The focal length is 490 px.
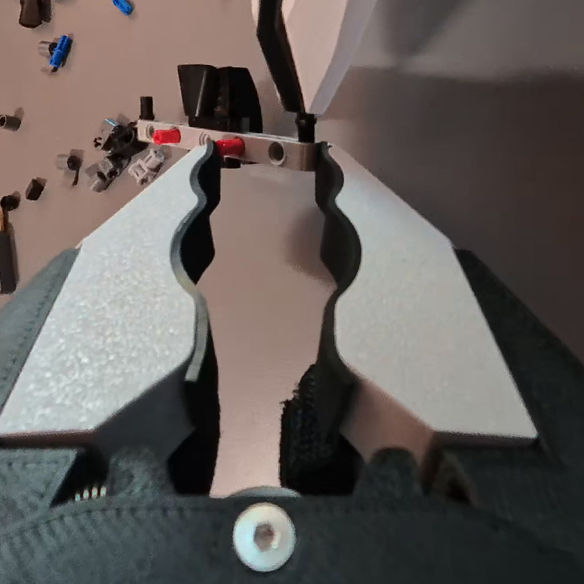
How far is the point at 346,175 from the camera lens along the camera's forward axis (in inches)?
4.42

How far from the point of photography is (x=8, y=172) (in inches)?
9.21

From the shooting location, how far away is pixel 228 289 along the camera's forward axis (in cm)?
19.2

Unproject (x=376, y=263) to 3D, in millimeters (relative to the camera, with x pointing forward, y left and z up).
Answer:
(91, -15, 7)

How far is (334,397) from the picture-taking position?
0.253ft

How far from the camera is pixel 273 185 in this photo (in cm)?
18.1

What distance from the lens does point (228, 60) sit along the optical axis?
183mm

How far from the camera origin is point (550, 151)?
0.146 metres

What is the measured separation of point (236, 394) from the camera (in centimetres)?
19.4

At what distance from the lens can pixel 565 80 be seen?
5.60 inches
